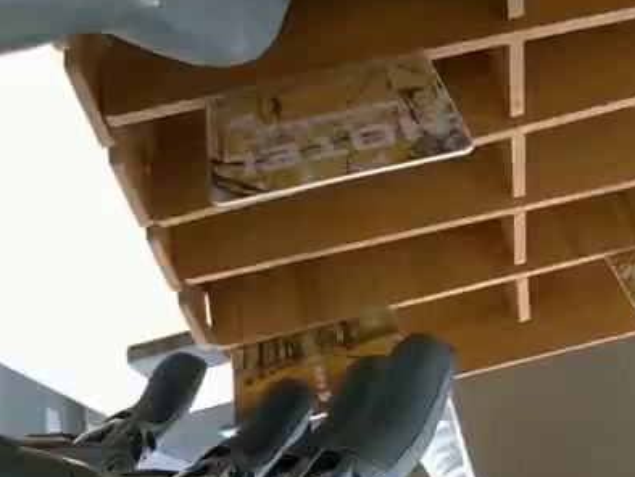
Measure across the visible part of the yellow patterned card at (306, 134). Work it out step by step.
Actual size ≈ 5.3 cm
Endpoints: (210, 154), (454, 104)
Size in the image = √((454 - 210)² + (154 - 104)²) = 249 px
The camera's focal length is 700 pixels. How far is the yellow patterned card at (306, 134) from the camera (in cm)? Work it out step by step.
Depth = focal length · actual size / size in the image = 700 · 5.3 / 249 = 14.9 cm
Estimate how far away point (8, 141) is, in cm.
28.6
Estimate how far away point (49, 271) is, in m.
0.398
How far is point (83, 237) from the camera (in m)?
0.370
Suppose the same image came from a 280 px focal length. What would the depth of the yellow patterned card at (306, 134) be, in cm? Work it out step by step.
Depth = focal length · actual size / size in the image = 280 · 5.3 / 249 = 6.0 cm
